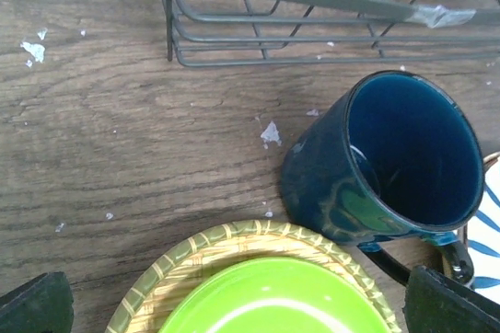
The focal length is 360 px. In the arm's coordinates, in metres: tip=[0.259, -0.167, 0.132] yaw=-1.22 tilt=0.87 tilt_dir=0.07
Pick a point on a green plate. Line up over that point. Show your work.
Green plate: at (278, 318)
Going straight down, the gripper lands at: (177, 301)
Gap right in the picture ≈ 0.057 m
Gap up in the picture ≈ -0.009 m
Picture right, in the arm's axes = (cos(yaw), sin(yaw)) = (cos(-1.22), sin(-1.22)) = (0.344, -0.939)
Picture up, in the arm's axes = (-sin(yaw), cos(yaw)) = (0.939, 0.344)
Move = gap right × picture right + gap up × picture up = 0.057 × (0.344, -0.939) + (-0.009) × (0.939, 0.344) = (0.011, -0.057) m
Goal = tip + move = (0.259, -0.167) + (0.011, -0.057) = (0.270, -0.224) m
Distance to move = √(0.011² + (-0.057)²) = 0.058 m
Already lined up (within 0.02 m)? 0.058 ≥ 0.02, so no
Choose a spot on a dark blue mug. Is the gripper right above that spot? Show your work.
Dark blue mug: at (386, 167)
Going straight down, the gripper lands at: (177, 301)
Gap right in the picture ≈ 0.143 m
Gap up in the picture ≈ 0.088 m
Picture right, in the arm's axes = (cos(yaw), sin(yaw)) = (cos(-1.22), sin(-1.22)) = (0.344, -0.939)
Picture up, in the arm's axes = (-sin(yaw), cos(yaw)) = (0.939, 0.344)
Move = gap right × picture right + gap up × picture up = 0.143 × (0.344, -0.939) + 0.088 × (0.939, 0.344) = (0.132, -0.104) m
Goal = tip + move = (0.259, -0.167) + (0.132, -0.104) = (0.391, -0.271) m
Distance to move = √(0.132² + (-0.104)²) = 0.168 m
Lined up (within 0.02 m)? 0.168 ≥ 0.02, so no
